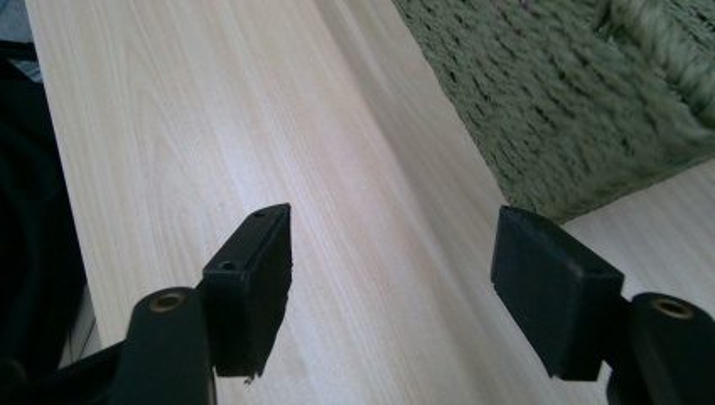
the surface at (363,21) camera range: 8.9 inches
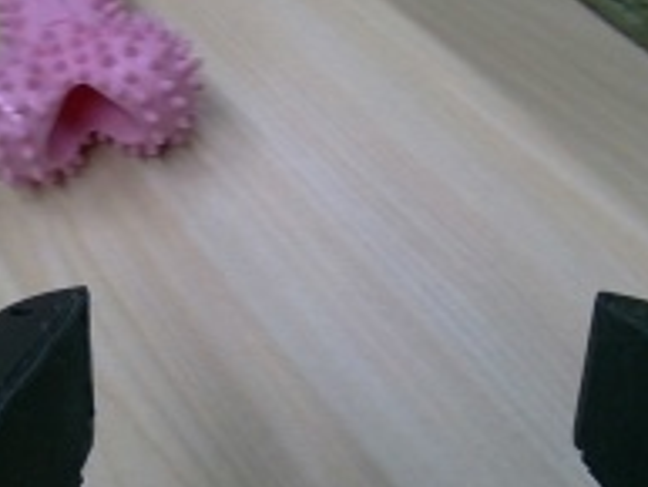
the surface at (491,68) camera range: 8.0 inches
